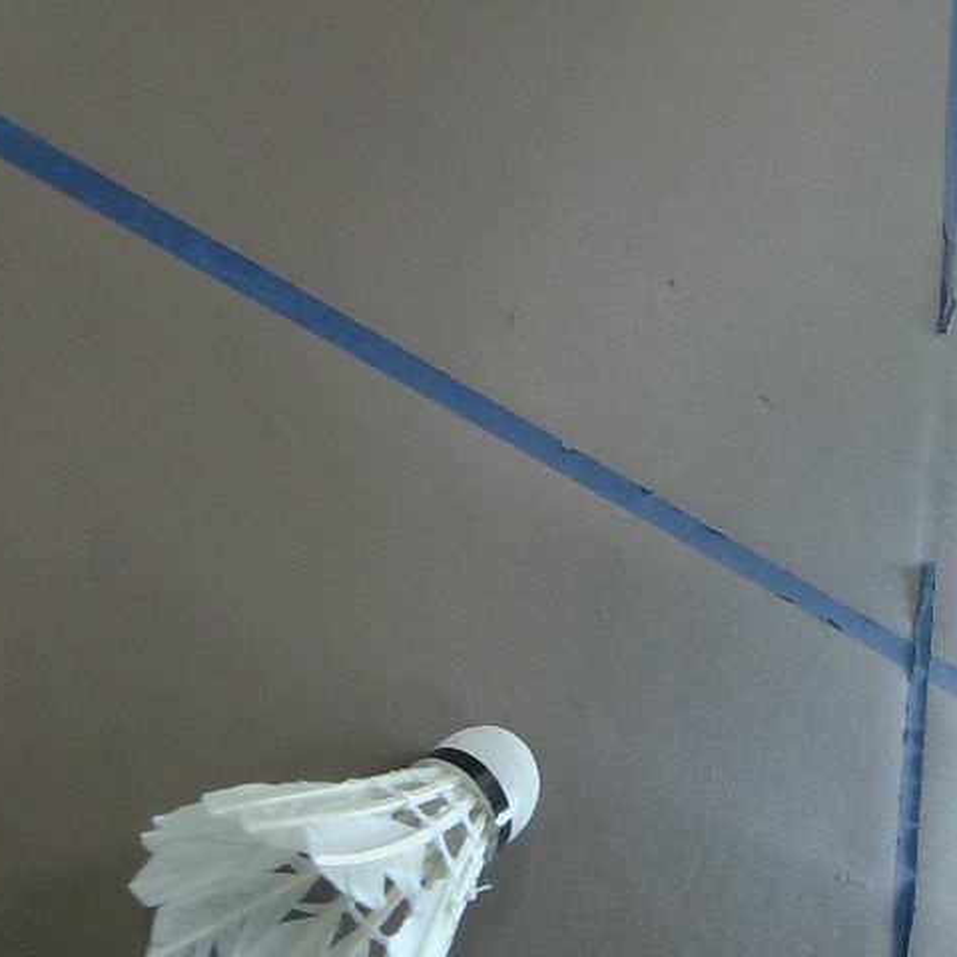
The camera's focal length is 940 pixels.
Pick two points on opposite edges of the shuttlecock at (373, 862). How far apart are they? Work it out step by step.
True span ≈ 8.0 cm
Opposite edges: (155, 917), (526, 825)
Apparent span = √((526 - 155)² + (917 - 825)²) = 382 px
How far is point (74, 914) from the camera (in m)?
0.185
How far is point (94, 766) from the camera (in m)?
0.193
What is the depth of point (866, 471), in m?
0.350
